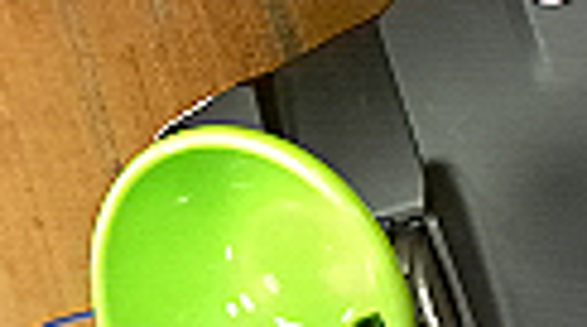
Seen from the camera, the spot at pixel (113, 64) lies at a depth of 1152 millimetres.
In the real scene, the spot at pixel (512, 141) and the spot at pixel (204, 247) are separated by 338 millimetres, point to point.
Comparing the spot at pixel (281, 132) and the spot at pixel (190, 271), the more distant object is the spot at pixel (281, 132).
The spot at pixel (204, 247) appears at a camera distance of 168 millimetres.
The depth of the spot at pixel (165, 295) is 168 millimetres.
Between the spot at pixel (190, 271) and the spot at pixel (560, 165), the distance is 351 millimetres.
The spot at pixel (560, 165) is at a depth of 377 millimetres.
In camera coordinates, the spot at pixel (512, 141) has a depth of 398 millimetres.
